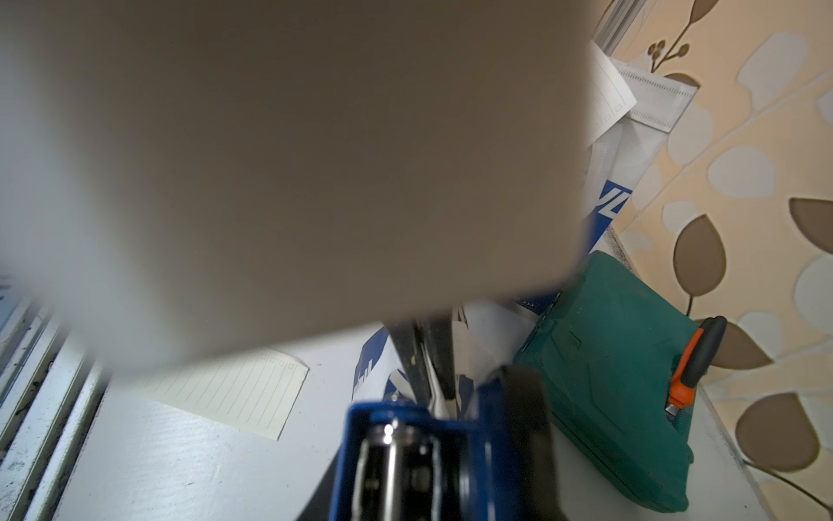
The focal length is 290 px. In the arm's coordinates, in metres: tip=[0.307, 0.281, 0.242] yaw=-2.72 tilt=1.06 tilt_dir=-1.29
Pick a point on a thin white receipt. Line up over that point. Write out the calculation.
Thin white receipt: pixel (241, 389)
Spot straight below the gripper: (366, 446)
Gap right in the picture ≈ -0.128 m
Gap up in the picture ≈ 0.042 m
Picture right, in the arm's axes = (cos(yaw), sin(yaw)) = (cos(-2.72), sin(-2.72)) = (-0.912, -0.409)
Picture up, in the arm's axes = (-sin(yaw), cos(yaw)) = (0.409, -0.912)
Move = gap right × picture right + gap up × picture up = -0.128 × (-0.912, -0.409) + 0.042 × (0.409, -0.912) = (0.134, 0.014) m
Goal = tip + move = (0.307, 0.281) + (0.134, 0.014) = (0.441, 0.295) m
Length of the move = √(0.134² + 0.014²) = 0.135 m
Already lined up (within 0.02 m)? 0.135 ≥ 0.02, so no
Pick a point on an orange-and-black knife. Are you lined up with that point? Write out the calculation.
Orange-and-black knife: pixel (704, 344)
Spot straight below the gripper: (366, 446)
Gap right in the picture ≈ 0.353 m
Gap up in the picture ≈ 0.094 m
Picture right, in the arm's axes = (cos(yaw), sin(yaw)) = (cos(-2.72), sin(-2.72)) = (-0.912, -0.409)
Picture up, in the arm's axes = (-sin(yaw), cos(yaw)) = (0.409, -0.912)
Move = gap right × picture right + gap up × picture up = 0.353 × (-0.912, -0.409) + 0.094 × (0.409, -0.912) = (-0.283, -0.230) m
Goal = tip + move = (0.307, 0.281) + (-0.283, -0.230) = (0.024, 0.051) m
Length of the move = √((-0.283)² + (-0.230)²) = 0.365 m
Lined up (within 0.02 m)? 0.365 ≥ 0.02, so no
